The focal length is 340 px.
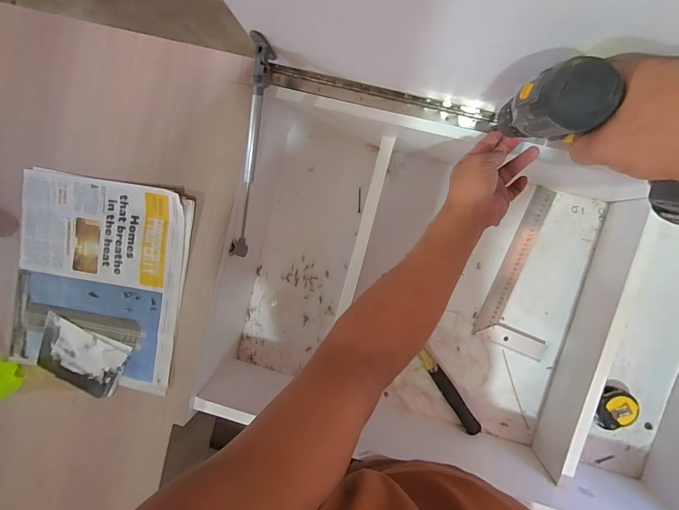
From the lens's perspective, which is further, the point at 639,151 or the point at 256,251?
the point at 256,251

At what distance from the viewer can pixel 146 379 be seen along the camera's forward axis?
532mm

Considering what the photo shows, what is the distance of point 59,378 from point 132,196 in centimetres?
32.6

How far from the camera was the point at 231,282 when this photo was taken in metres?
0.56

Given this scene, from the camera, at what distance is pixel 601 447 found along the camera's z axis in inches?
26.02

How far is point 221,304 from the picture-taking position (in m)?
0.55

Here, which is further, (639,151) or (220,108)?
(220,108)

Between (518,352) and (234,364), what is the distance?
1.839ft

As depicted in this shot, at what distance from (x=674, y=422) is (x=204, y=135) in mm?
908

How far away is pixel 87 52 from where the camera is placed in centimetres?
50.3

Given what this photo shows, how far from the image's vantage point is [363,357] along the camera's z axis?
33.6cm

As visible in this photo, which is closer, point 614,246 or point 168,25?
point 614,246

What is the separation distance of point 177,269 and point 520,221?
0.60 m

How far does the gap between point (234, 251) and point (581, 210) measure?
614 millimetres

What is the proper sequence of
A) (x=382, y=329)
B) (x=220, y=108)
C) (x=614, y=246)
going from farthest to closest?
(x=614, y=246), (x=220, y=108), (x=382, y=329)

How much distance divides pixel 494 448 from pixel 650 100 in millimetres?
626

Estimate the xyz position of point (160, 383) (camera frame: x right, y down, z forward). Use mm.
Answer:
(-279, 201, 533)

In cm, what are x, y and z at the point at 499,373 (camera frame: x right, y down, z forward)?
(31.0, 22.9, 66.0)

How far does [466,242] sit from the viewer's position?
41.2 cm

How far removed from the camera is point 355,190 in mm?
664

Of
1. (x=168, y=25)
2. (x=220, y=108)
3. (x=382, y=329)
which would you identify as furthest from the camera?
(x=168, y=25)

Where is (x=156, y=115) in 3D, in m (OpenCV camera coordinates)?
(-0.273, -0.207, 0.509)

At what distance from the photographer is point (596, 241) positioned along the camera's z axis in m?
0.62
